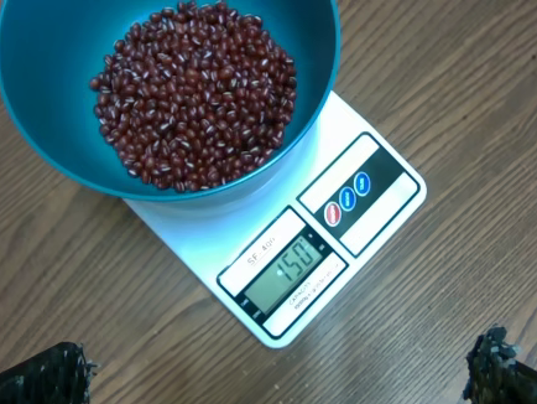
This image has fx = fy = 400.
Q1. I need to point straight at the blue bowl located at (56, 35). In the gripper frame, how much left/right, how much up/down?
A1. 12.8 cm left and 6.9 cm up.

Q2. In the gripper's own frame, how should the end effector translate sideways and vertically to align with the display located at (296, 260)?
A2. 0.9 cm right and 6.3 cm down.

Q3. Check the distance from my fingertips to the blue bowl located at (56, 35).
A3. Roughly 23.0 cm.

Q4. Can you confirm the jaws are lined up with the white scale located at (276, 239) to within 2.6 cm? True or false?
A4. False.

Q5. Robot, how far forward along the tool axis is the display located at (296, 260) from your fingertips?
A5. Roughly 15.1 cm.

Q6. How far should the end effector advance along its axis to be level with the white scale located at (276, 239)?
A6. Roughly 15.7 cm.

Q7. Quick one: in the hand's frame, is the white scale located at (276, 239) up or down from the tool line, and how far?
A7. 5.1 cm down.

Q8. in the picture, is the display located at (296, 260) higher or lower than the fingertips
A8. Higher.

